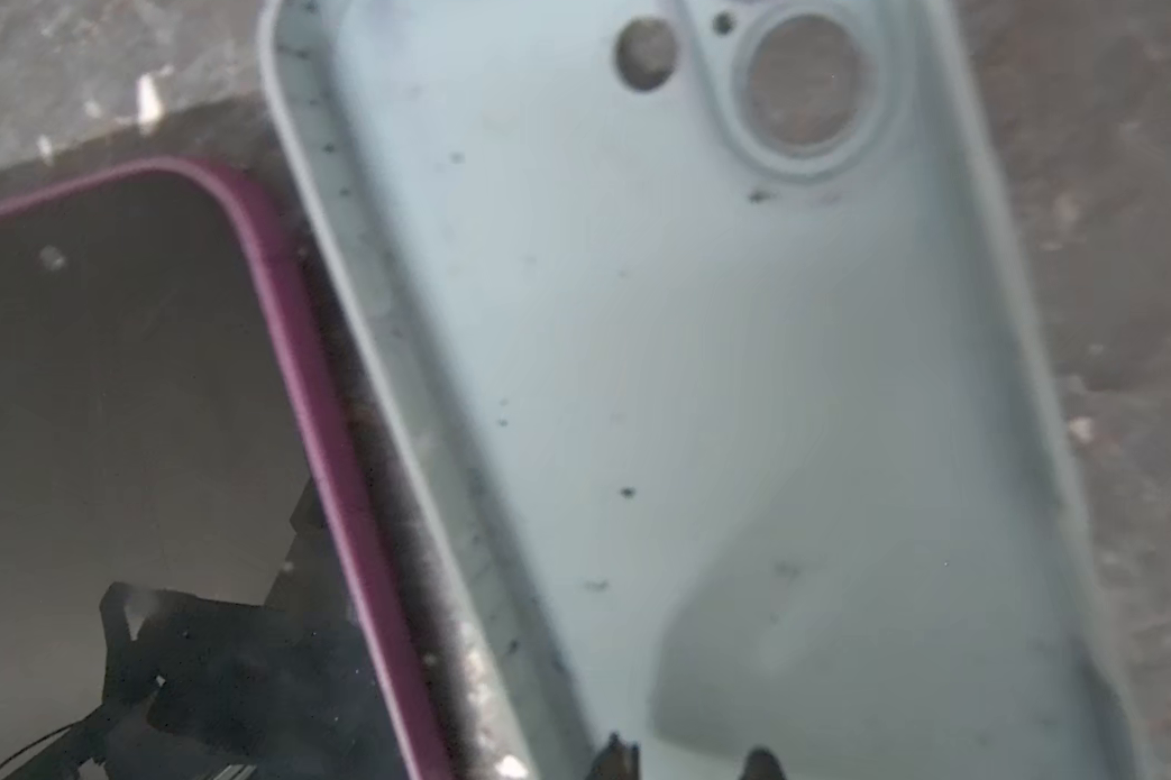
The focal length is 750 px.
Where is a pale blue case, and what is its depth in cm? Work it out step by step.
Location: (701, 339)
Endpoints: (417, 501), (1038, 330)
Apparent size = √((1038 − 417)² + (501 − 330)²) = 644 px
Physical size ≈ 8.3 cm
Distance = focal length × physical size ÷ apparent size = 750 × 8.3 ÷ 644 = 9.7 cm
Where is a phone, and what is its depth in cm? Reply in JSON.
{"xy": [72, 354], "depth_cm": 10.1}
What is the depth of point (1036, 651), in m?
0.096
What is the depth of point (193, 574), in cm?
10.6
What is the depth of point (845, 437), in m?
0.095
